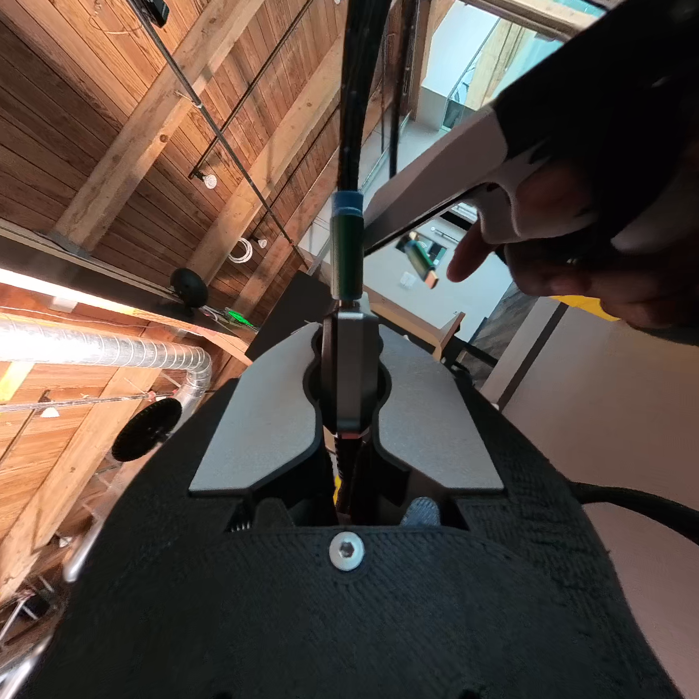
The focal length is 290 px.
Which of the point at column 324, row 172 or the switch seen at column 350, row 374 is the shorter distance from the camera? switch seen at column 350, row 374
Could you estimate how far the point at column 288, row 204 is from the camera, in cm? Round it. 436
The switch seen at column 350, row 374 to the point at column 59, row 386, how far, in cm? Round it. 387
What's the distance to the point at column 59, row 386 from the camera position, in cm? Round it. 279
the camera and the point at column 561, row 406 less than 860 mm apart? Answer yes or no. yes
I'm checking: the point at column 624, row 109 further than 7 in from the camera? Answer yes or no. no
